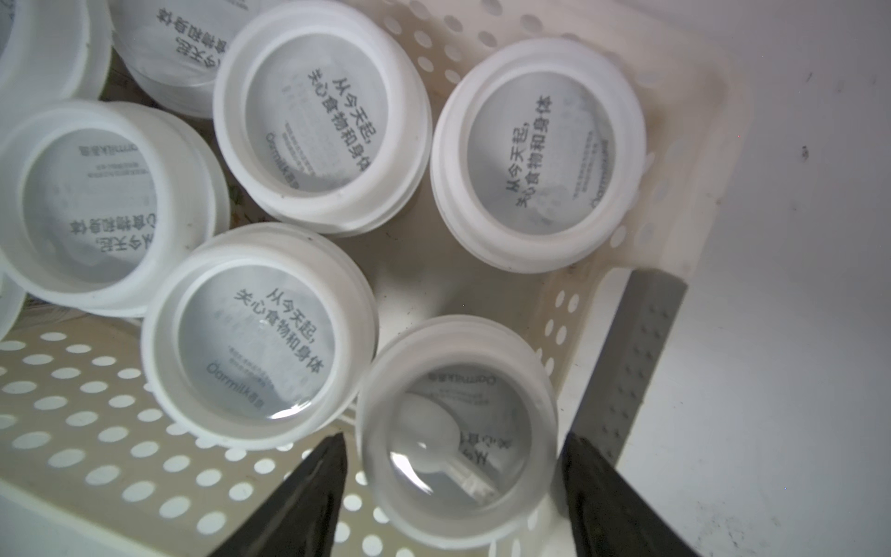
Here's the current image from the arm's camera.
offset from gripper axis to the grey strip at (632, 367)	right 5.7 centimetres / up 2.1 centimetres
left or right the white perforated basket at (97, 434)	left
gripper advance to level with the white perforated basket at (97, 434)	2.5 centimetres
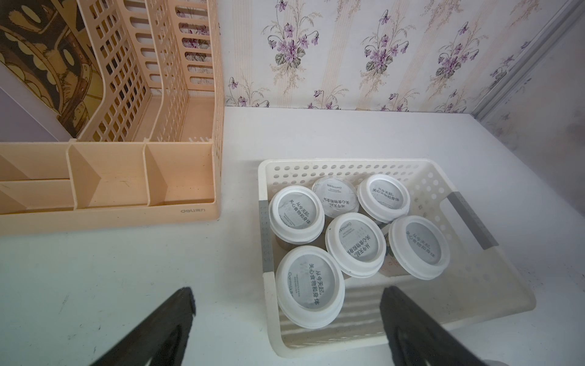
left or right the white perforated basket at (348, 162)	right
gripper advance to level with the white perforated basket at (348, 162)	23.4 centimetres
